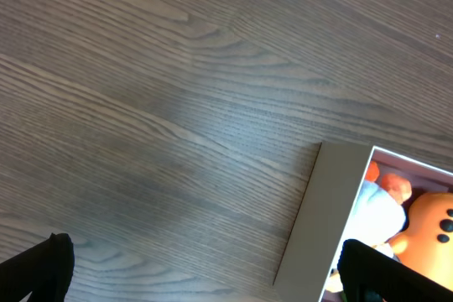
Exercise: find the lateral displacement from the fingertips to the orange toy at (429, 247). Answer: 24.7 cm right.
How far is the orange toy at (429, 247) from me, looking through this camera? Answer: 30.0 cm.
